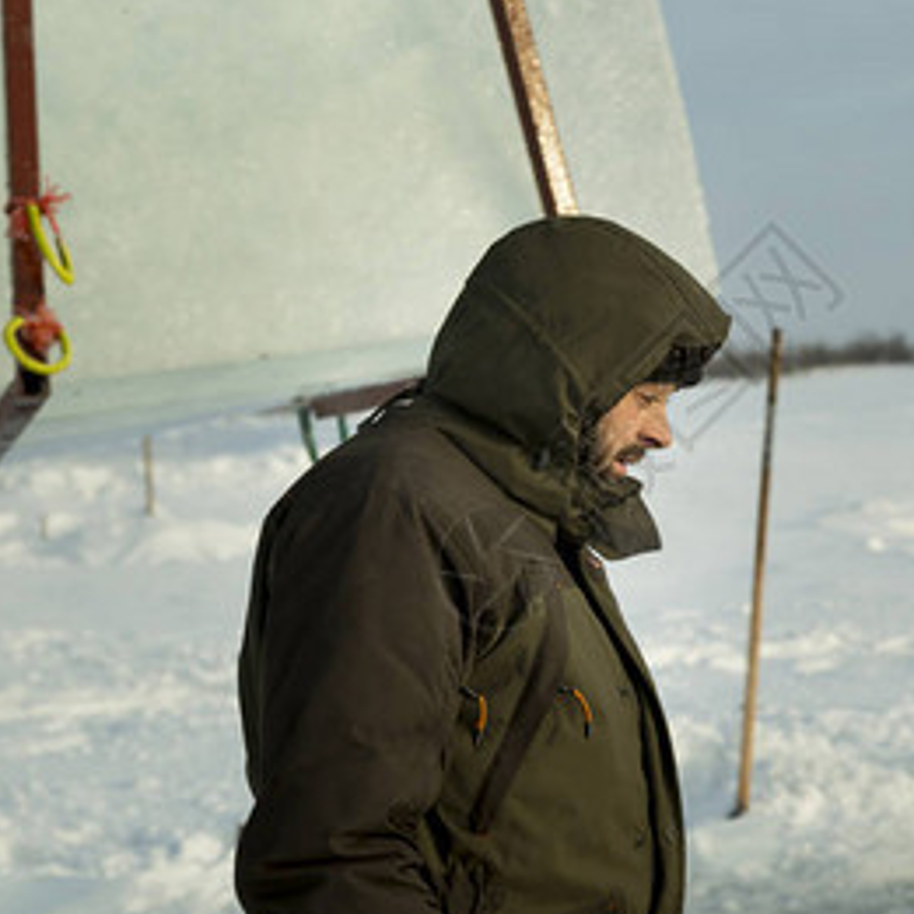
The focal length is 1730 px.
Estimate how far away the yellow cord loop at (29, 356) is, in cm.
338.3
